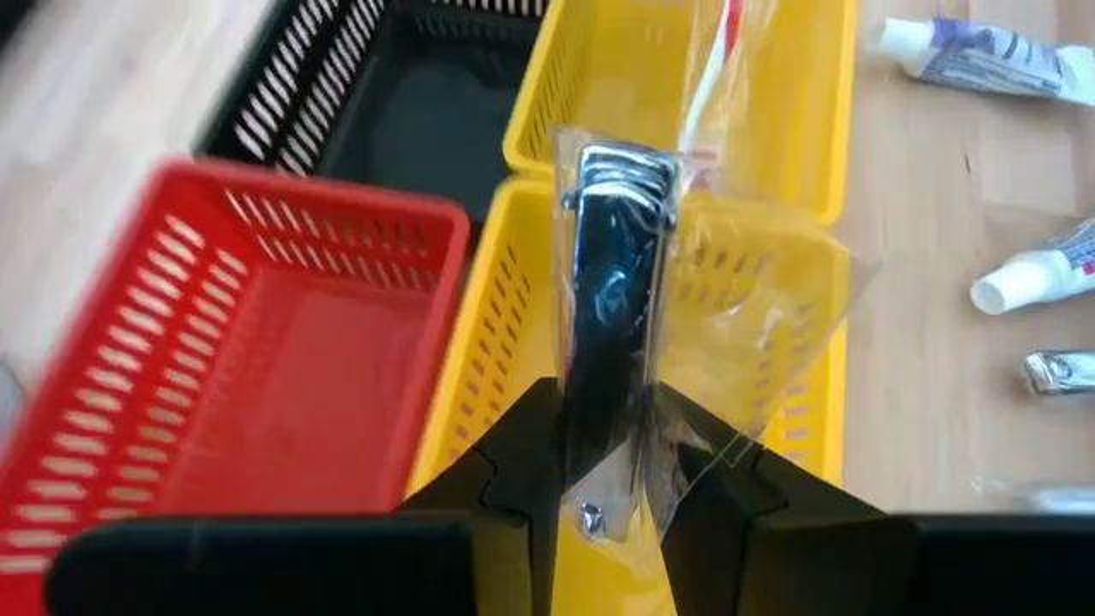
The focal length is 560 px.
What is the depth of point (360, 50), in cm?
26.8
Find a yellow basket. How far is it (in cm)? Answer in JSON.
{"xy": [606, 69], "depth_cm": 26.7}
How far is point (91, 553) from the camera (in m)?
0.035
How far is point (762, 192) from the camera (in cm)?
23.8
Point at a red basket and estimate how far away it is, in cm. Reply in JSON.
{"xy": [233, 401], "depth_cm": 21.6}
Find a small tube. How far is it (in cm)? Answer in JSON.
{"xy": [1047, 274], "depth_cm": 20.8}
